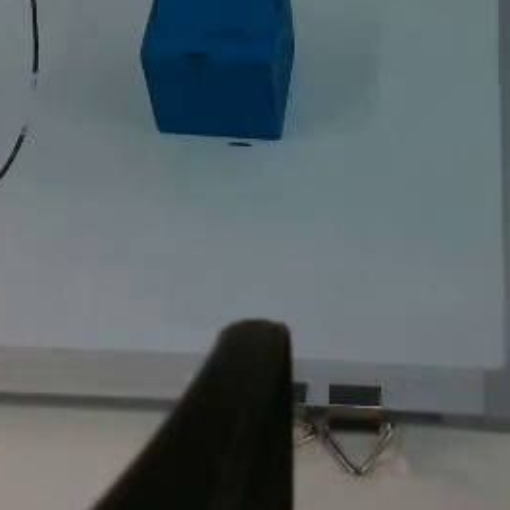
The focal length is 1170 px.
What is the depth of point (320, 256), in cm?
42.8
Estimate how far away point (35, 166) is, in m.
0.46
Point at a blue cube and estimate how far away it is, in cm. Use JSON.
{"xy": [218, 39], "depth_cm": 42.8}
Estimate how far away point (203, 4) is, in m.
0.44
